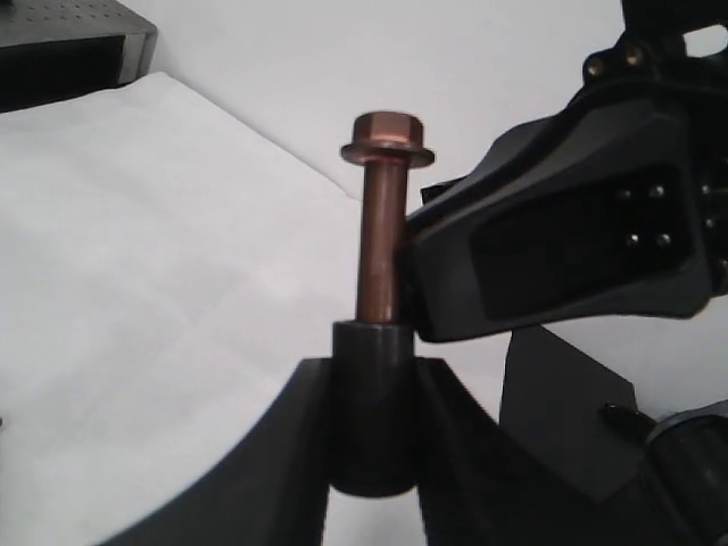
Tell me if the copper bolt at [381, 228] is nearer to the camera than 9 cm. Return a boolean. false
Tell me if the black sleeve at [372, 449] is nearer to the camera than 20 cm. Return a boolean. true
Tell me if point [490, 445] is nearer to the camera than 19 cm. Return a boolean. true
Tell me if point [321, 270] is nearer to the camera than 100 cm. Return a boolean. true
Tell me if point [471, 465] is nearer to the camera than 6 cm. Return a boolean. false
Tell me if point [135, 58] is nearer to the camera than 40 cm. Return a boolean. false
